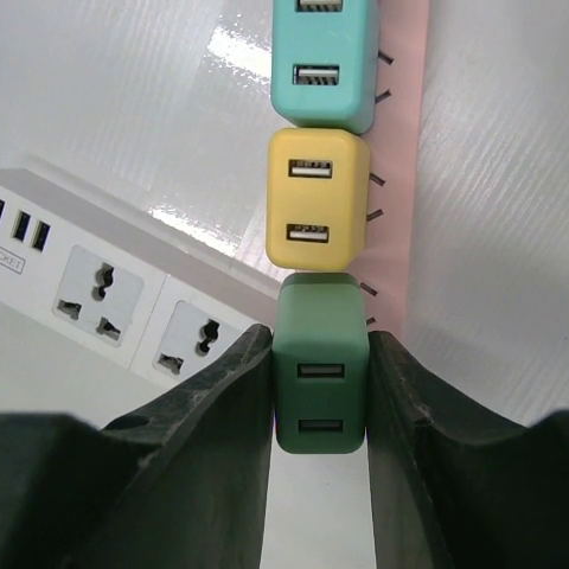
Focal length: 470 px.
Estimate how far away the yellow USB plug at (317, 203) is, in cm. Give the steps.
True span ≈ 3.9 cm
Endpoints: (315, 269), (320, 129)
Apparent span = √((320 − 315)² + (269 − 129)²) = 140 px
Depth = focal length × true span / apparent span = 470 × 3.9 / 140 = 13.1 cm
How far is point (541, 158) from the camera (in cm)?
18.7
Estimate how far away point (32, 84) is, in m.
0.208
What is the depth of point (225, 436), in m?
0.081
